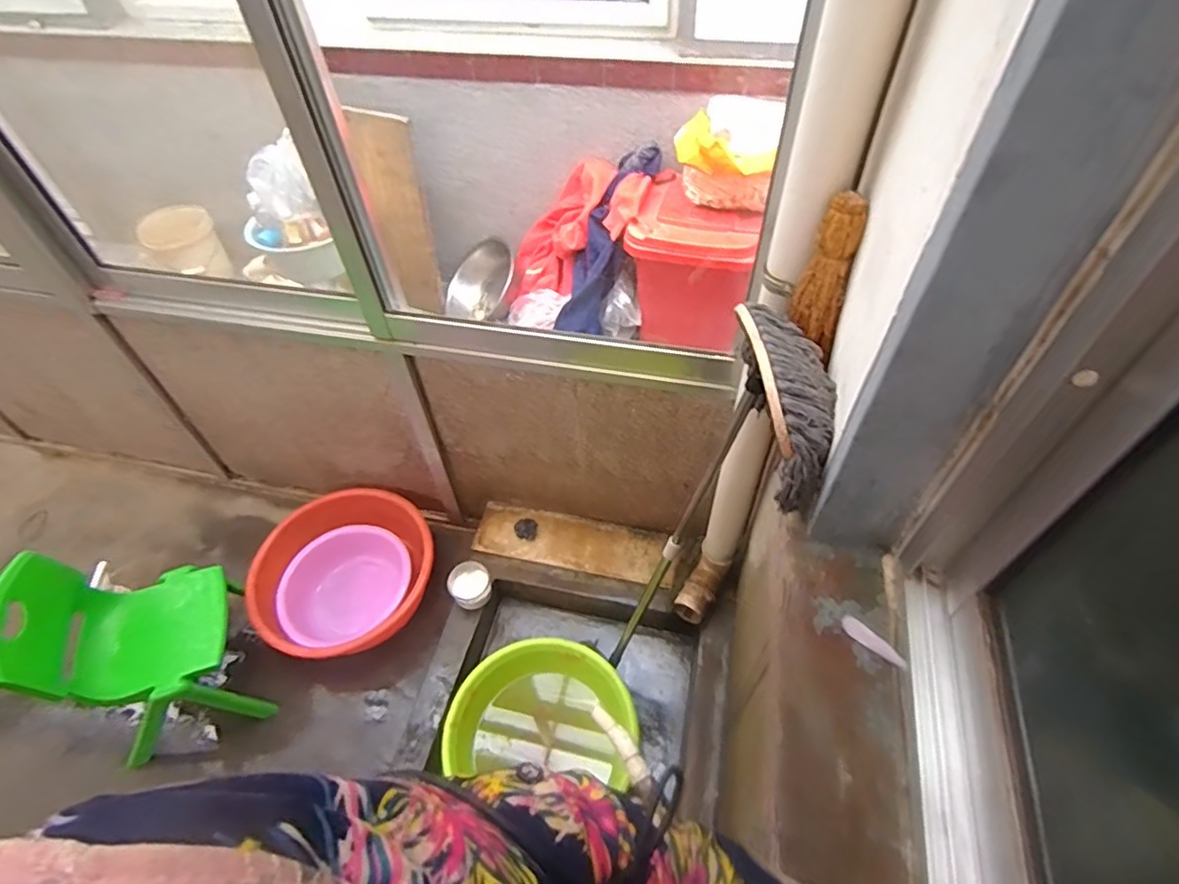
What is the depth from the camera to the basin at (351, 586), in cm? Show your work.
Edges: (277, 586), (409, 586)
Physical size parallel to the image plane ≈ 35.4 cm
Size in pixels = 409 - 277 = 132 px
Focal length ≈ 610 px
Depth = focal length * physical size / size in pixels = 610 * 35.4 / 132 = 163.6 cm
